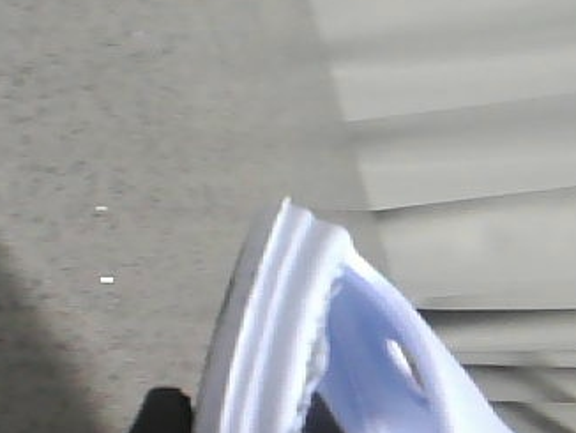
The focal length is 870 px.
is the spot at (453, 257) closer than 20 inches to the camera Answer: Nope.
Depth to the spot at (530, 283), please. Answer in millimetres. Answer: 914
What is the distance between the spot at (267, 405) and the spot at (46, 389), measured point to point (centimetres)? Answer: 21.0
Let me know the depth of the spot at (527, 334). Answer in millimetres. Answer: 1009
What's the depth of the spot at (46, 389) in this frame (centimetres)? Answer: 28.7
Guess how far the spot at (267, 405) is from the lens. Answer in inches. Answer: 3.8
